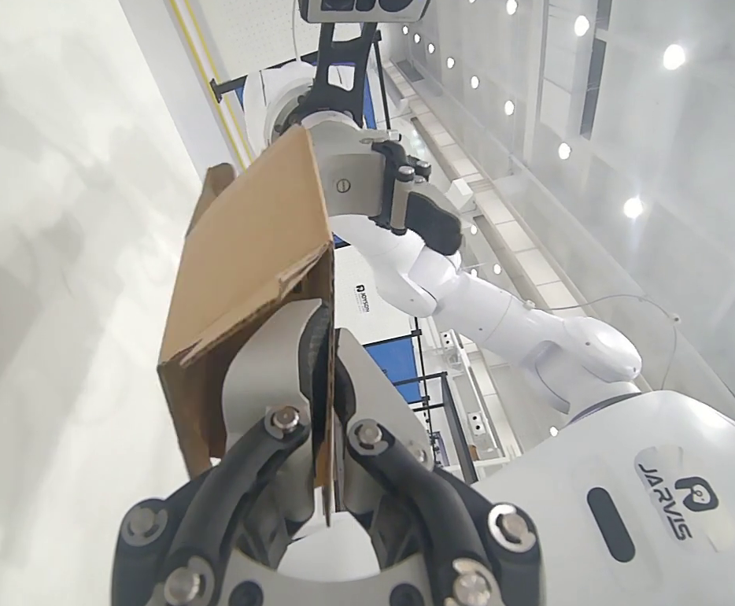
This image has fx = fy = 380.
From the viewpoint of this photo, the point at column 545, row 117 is 533.8cm away.
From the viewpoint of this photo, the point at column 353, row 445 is 8.2cm away.
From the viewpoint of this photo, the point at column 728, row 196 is 341.1cm away.
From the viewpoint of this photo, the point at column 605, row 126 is 450.0cm away.
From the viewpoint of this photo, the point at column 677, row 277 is 406.6cm away.
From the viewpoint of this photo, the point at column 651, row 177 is 410.3cm away.
